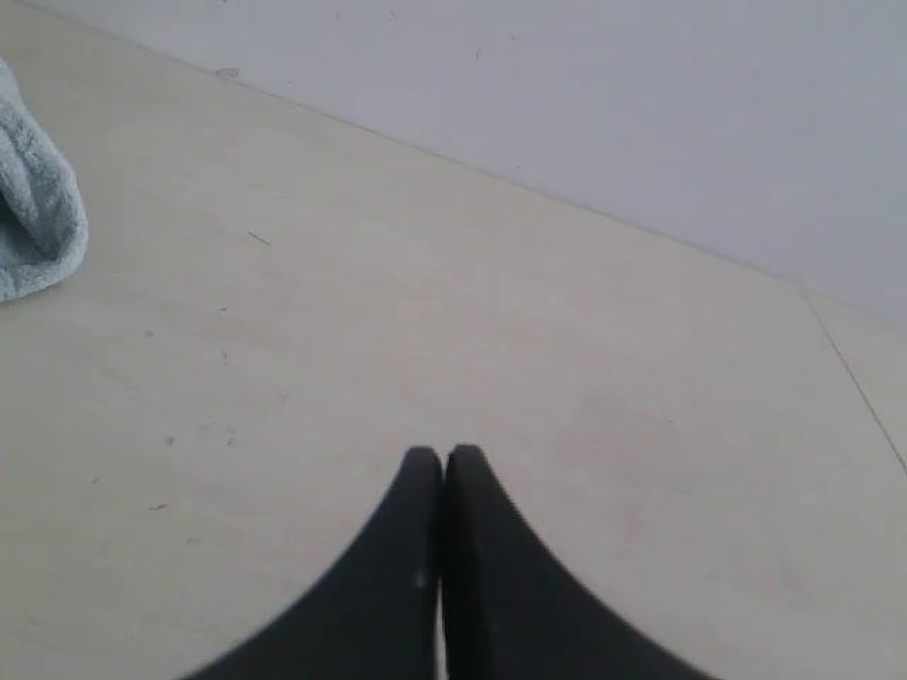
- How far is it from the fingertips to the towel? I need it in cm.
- approx. 34.5 cm
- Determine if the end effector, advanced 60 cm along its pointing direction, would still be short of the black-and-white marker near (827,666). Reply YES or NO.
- no black-and-white marker visible
